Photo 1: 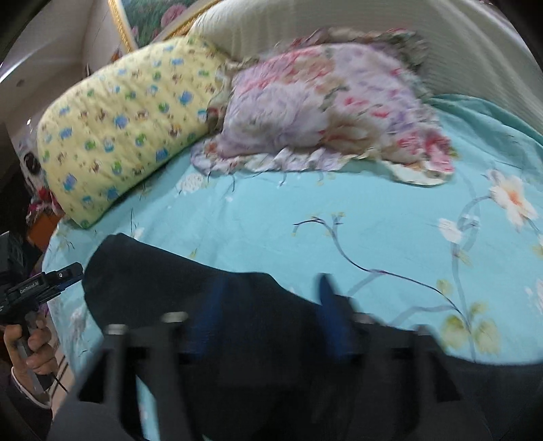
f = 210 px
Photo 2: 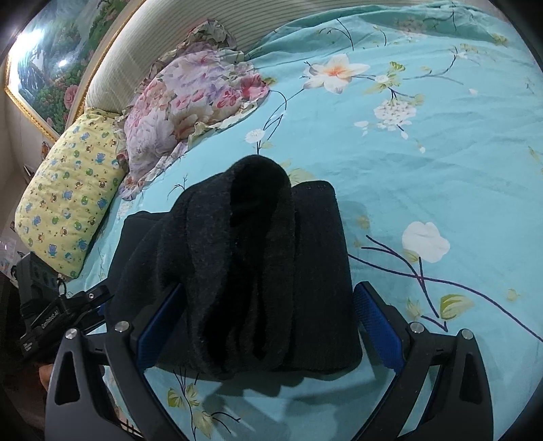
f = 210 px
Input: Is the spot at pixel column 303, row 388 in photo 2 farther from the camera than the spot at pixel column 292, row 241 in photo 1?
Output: No.
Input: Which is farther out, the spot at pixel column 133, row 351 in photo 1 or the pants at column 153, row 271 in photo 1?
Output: The pants at column 153, row 271 in photo 1.
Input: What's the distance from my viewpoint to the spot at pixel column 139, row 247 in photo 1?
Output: Approx. 24.2cm.
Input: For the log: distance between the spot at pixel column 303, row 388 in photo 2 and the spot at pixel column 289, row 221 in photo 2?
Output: Approx. 11.1cm.
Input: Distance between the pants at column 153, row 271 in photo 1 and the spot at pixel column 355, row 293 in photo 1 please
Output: Approx. 21.5cm.
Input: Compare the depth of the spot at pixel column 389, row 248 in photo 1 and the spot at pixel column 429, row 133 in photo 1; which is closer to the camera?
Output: The spot at pixel column 389, row 248 in photo 1.
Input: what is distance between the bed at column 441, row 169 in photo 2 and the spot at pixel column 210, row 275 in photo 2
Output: Approx. 17.2cm.
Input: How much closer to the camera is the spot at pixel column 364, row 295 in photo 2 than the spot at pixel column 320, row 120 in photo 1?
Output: 18.7cm.
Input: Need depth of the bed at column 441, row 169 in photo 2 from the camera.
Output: Approx. 11.4cm.
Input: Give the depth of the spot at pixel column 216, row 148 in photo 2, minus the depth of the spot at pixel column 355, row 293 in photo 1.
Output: 14.8cm.
